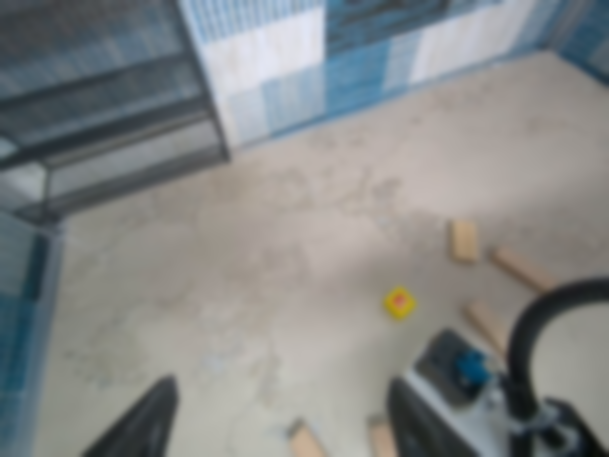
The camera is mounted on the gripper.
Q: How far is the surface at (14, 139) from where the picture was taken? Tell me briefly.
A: Depth: 0.362 m.
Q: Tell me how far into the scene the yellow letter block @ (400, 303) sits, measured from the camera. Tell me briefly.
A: 0.363 m or so.
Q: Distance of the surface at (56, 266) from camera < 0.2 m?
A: no
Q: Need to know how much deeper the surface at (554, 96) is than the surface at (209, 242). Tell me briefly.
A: 0.114 m, approximately.
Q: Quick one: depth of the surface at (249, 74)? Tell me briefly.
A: Estimated at 0.455 m.
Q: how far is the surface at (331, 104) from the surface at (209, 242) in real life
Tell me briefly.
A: The distance is about 0.384 m.
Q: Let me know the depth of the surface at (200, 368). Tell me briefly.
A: I'd say 0.351 m.
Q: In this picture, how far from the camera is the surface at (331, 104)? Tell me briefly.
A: About 0.572 m.
